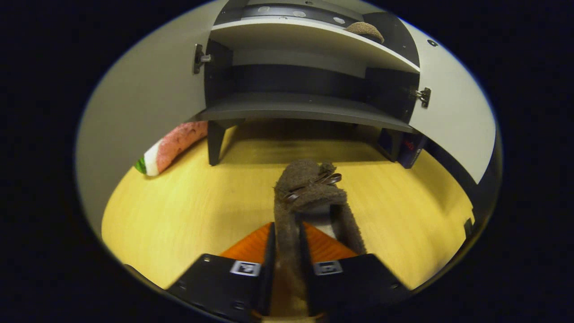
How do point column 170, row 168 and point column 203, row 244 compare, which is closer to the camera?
point column 203, row 244
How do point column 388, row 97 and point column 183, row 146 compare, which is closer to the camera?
point column 183, row 146
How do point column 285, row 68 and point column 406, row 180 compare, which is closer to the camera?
point column 406, row 180
